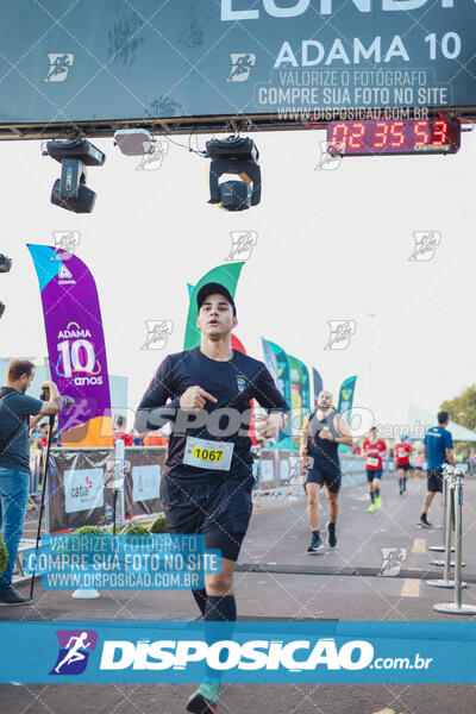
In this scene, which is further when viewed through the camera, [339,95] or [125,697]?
[339,95]

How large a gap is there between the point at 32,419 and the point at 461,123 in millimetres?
5481

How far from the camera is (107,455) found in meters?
9.91

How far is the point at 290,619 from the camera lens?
19.6 ft

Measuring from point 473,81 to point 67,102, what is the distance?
4.50 m

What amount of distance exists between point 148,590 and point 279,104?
5.23 meters

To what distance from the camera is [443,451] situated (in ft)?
42.1

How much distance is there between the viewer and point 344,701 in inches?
165

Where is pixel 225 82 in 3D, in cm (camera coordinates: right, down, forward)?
(-14, -302, 897)

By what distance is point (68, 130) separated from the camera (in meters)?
9.58

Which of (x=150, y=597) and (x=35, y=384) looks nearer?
(x=150, y=597)

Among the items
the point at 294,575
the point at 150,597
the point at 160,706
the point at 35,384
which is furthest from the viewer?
the point at 35,384

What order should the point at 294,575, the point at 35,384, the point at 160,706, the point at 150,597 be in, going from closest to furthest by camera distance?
1. the point at 160,706
2. the point at 150,597
3. the point at 294,575
4. the point at 35,384

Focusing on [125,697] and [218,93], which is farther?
[218,93]

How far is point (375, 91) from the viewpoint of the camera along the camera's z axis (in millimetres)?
8508

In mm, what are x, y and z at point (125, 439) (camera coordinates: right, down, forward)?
(-1874, 1378, 13578)

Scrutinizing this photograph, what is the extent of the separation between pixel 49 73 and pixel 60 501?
15.9 feet

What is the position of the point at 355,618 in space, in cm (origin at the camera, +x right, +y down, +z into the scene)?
(87, 194, 606)

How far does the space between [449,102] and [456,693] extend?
20.1 ft

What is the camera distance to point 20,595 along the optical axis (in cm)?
672

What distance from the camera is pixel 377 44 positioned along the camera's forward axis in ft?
27.9

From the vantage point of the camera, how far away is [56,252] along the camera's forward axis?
34.5ft

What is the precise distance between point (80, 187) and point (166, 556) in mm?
4319
